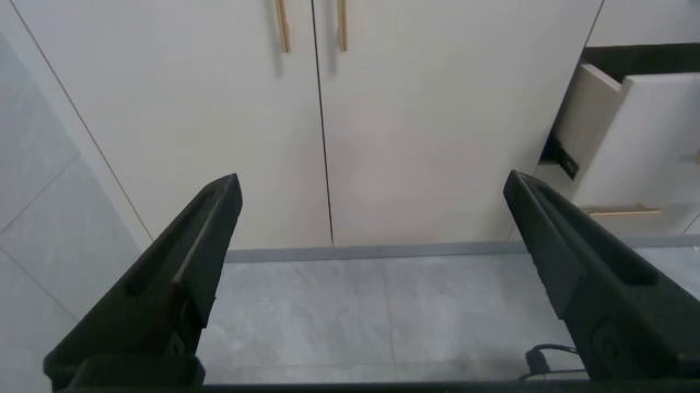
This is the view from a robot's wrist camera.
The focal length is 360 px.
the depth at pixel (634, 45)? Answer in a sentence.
Pixel (634, 45) sits about 555 mm away.
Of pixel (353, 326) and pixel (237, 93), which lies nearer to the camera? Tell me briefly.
Pixel (237, 93).
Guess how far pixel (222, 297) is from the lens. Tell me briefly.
Estimated at 892 mm.
